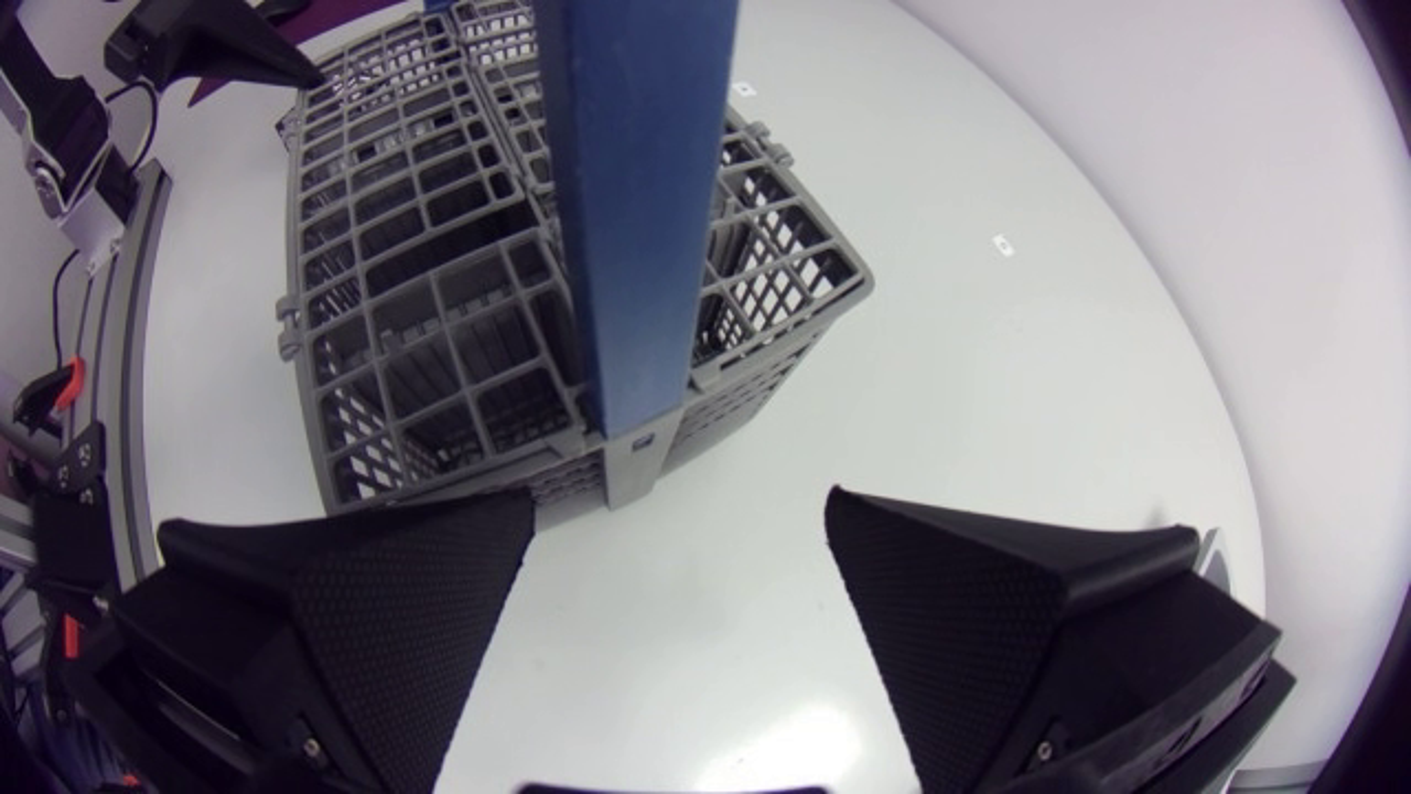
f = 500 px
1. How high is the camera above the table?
0.220 m
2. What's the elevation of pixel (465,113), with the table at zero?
0.119 m
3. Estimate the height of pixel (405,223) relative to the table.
0.117 m
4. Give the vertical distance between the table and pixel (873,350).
0.000 m
